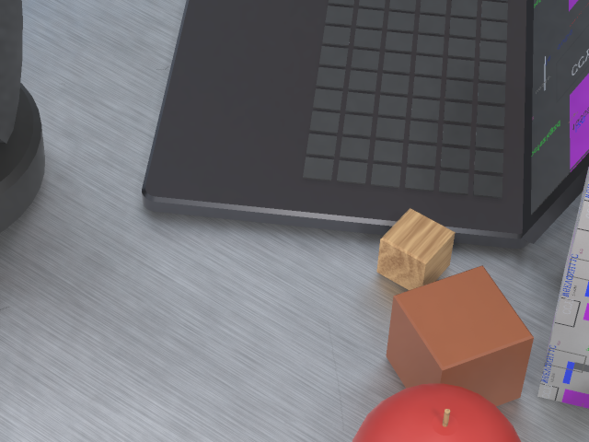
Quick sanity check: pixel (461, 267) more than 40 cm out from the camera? Yes
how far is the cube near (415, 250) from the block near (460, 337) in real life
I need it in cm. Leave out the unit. 8.0
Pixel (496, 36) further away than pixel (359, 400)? Yes
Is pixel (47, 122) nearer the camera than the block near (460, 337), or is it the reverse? block near (460, 337)
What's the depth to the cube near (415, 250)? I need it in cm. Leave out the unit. 86.5
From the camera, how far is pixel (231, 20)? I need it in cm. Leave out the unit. 100.9
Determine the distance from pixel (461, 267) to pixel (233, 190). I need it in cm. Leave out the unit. 13.2
